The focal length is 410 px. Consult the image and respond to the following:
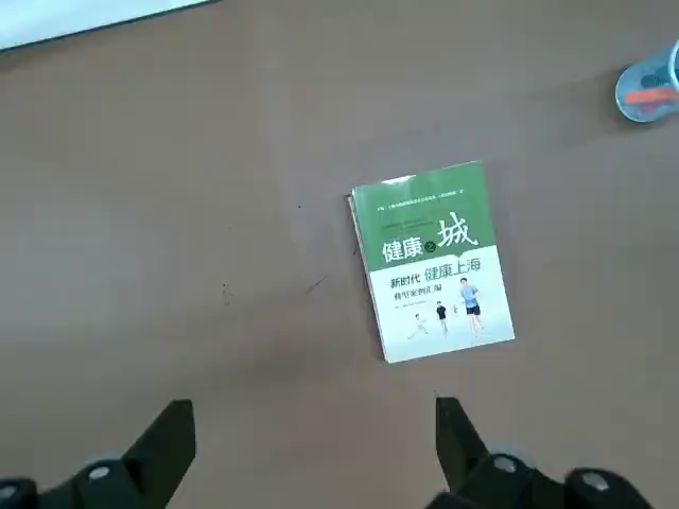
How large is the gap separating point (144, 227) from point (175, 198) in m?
0.061

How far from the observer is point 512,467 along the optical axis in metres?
0.093

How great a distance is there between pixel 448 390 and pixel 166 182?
0.503 metres

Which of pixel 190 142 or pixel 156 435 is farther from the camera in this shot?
pixel 190 142

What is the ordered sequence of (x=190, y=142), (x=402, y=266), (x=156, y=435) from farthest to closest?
(x=190, y=142), (x=402, y=266), (x=156, y=435)

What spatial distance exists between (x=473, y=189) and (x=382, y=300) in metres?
0.189

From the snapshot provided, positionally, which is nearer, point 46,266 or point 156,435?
point 156,435

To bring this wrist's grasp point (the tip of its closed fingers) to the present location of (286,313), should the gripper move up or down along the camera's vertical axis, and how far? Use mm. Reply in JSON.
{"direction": "down", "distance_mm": 27}

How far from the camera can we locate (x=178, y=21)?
0.570m

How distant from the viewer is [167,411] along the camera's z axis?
0.130 m

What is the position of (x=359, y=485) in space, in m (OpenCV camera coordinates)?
(0.027, 0.336, 0.599)

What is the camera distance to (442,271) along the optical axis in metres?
0.544

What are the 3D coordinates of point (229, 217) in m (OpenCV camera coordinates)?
(-0.158, -0.055, 0.583)

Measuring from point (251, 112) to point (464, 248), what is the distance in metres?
0.347

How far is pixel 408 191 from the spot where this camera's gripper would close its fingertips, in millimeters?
416

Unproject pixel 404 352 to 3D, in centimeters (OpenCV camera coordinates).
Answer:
(8.6, 12.9, 55.2)

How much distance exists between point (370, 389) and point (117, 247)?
1.372 ft

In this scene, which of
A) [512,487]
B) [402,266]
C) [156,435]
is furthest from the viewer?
[402,266]

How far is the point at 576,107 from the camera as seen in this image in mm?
575

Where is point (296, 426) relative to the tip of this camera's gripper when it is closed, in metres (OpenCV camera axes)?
(-0.056, 0.194, 0.440)

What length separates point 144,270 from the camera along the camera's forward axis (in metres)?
0.587

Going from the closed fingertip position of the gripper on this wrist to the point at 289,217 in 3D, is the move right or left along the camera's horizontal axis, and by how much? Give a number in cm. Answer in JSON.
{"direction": "left", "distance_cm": 6.5}

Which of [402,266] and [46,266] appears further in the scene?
[46,266]

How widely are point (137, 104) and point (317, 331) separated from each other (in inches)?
16.17

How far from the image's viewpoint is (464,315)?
54.7 centimetres

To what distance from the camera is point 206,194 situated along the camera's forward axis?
582 millimetres

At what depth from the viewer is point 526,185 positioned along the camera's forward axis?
1.903 feet
